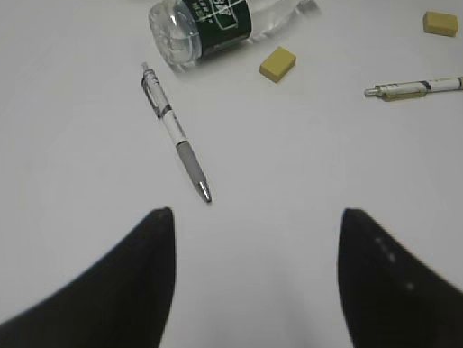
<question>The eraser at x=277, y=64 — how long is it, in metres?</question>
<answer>It measures roughly 0.034 m.</answer>
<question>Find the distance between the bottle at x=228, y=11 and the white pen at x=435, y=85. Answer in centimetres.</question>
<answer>Straight line: 20.8 cm.</answer>
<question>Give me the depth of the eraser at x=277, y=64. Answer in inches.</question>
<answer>Around 16.5 in.</answer>
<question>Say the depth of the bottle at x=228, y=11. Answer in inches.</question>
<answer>Approximately 15.5 in.</answer>
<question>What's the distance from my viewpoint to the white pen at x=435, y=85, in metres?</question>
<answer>Around 0.423 m.</answer>
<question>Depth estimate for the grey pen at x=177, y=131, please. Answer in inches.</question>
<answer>I'd estimate 14.7 in.</answer>
